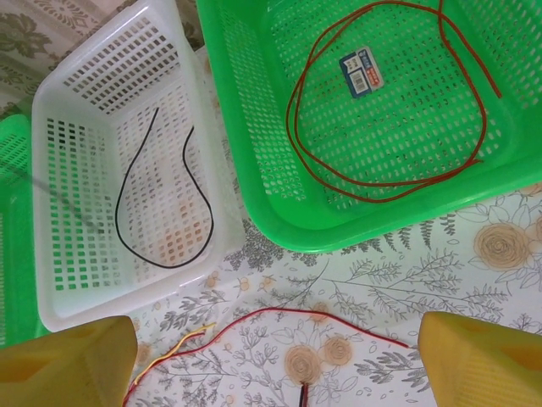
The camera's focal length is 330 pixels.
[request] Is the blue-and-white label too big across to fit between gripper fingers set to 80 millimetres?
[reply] No
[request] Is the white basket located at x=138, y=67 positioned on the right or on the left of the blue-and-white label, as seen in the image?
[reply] Left
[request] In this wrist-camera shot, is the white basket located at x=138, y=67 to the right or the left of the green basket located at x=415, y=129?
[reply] Left
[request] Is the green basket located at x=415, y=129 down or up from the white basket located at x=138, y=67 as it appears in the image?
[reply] Down
